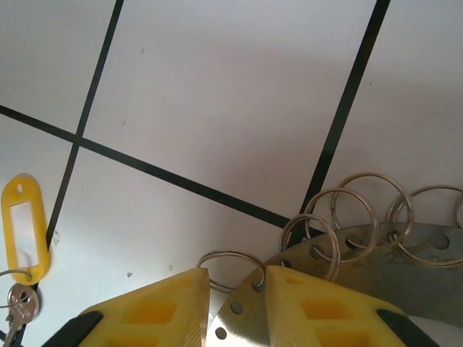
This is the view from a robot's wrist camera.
Tell me the gap between the fingertips and the key at pixel (x=22, y=296). In cm, please. Just the number.

10.6

